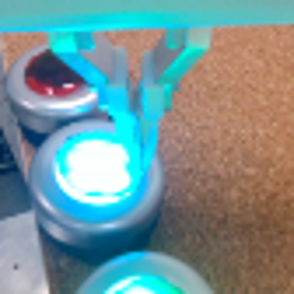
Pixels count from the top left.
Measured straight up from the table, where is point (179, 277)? Its height is 1.4 inches.
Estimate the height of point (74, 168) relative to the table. It's 1.5 inches up.
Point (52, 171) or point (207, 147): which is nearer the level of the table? Point (207, 147) is lower.
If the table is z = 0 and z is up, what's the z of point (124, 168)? It's 1.5 inches up.
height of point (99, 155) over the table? It's 1.6 inches up.
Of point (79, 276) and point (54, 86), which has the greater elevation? Point (54, 86) is higher.
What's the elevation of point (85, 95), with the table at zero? It's 1.5 inches up.
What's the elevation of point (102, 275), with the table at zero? Its height is 1.4 inches.
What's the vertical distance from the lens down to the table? The camera is at 7.4 inches.
